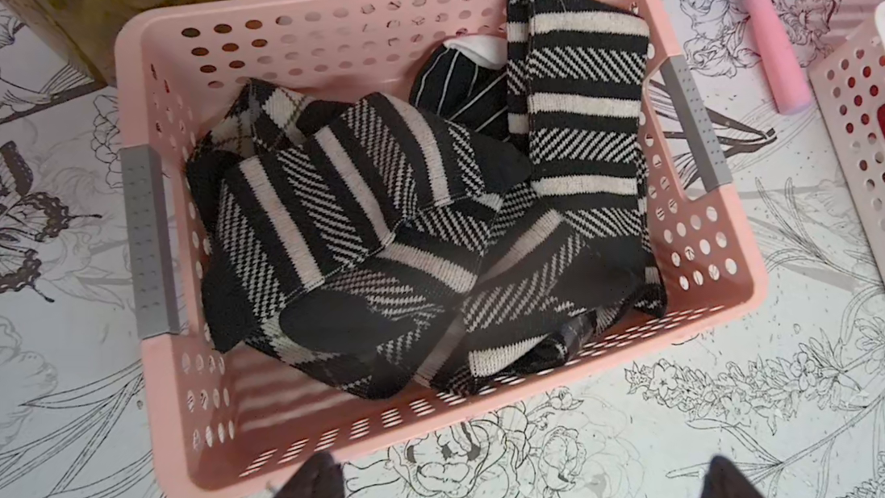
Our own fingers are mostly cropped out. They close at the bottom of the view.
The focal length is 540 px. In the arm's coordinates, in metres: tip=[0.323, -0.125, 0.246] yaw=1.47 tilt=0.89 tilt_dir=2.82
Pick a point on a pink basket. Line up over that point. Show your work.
Pink basket: at (240, 415)
Going straight down, the gripper lands at: (418, 439)
Error right in the image ≈ -0.094 m
Error up in the image ≈ 0.013 m
Image right, in the arm's axes = (cos(yaw), sin(yaw)) = (cos(1.47), sin(1.47)) = (0.101, 0.995)
Image up, in the arm's axes = (-sin(yaw), cos(yaw)) = (-0.995, 0.101)
Move = error right · image right + error up · image up = -0.094 · (0.101, 0.995) + 0.013 · (-0.995, 0.101) = (-0.022, -0.092) m
New position = tip + move = (0.323, -0.125) + (-0.022, -0.092) = (0.301, -0.217) m
Distance to move = √((-0.022)² + (-0.092)²) = 0.095 m
Lined up before the move (within 0.02 m)? 0.095 ≥ 0.02, so no
